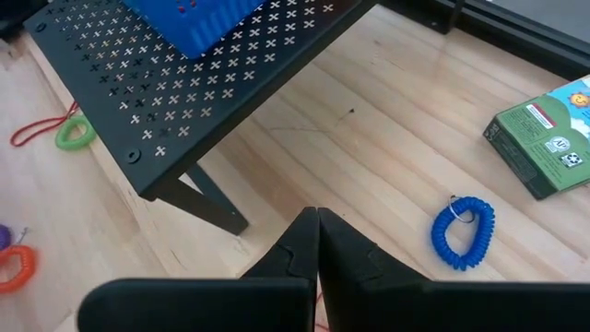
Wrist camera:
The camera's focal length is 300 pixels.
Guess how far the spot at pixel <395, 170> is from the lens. around 0.270 meters
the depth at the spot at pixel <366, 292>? around 0.055 meters
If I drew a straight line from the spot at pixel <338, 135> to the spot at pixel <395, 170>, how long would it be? around 0.064 meters
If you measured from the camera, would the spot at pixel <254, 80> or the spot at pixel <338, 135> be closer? the spot at pixel <254, 80>
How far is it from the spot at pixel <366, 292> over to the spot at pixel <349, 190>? around 0.220 meters
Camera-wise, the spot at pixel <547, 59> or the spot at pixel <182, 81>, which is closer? the spot at pixel <182, 81>
